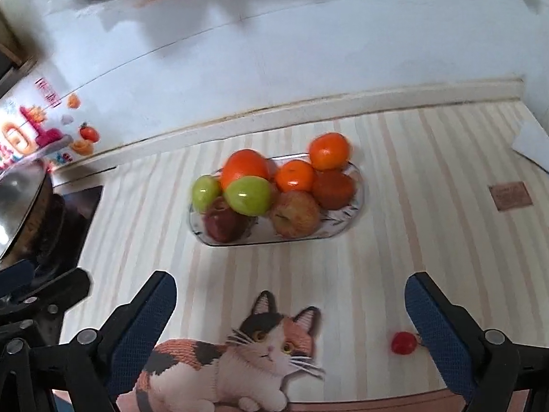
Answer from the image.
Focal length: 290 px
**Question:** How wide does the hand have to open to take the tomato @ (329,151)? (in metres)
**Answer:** 0.06 metres

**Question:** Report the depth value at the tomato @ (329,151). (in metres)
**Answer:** 0.41 metres

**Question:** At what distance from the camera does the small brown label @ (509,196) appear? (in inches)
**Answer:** 14 inches

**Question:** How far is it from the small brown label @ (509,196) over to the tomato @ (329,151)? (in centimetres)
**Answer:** 30 centimetres

